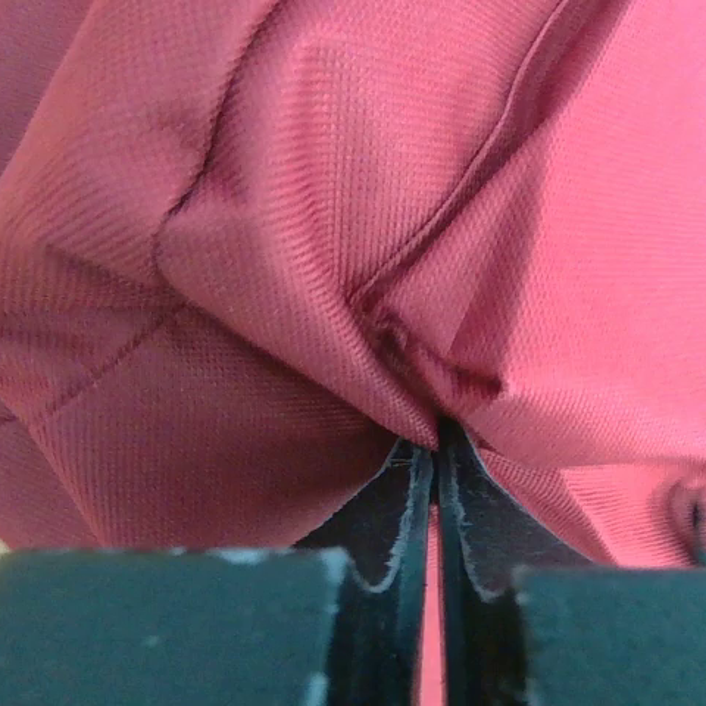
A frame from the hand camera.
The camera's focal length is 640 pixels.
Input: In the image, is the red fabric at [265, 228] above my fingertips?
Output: yes
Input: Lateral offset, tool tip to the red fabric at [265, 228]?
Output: left: 26 mm
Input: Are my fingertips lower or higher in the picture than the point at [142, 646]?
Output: higher
